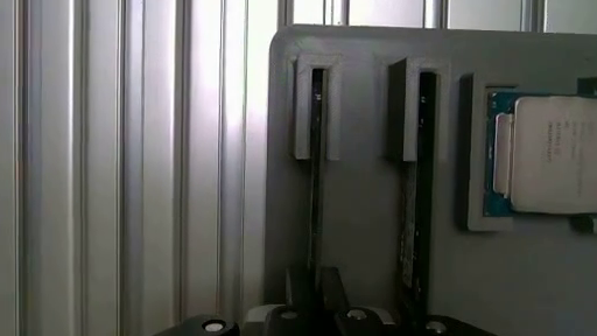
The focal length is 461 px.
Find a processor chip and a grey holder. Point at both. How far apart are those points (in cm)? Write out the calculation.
Processor chip: pixel (556, 155), depth ≈ 16.3 cm
Grey holder: pixel (370, 249), depth ≈ 17.6 cm
Offset in the image plane ≈ 7.4 cm
Depth offset = 17.6 - 16.3 = 1.3 cm
Straight-line distance = √(offset in the image plane² + depth offset²) = √(7.4² + 1.3²) = 7.5 cm
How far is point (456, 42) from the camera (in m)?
0.17
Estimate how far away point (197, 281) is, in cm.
18.3
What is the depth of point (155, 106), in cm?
18.0
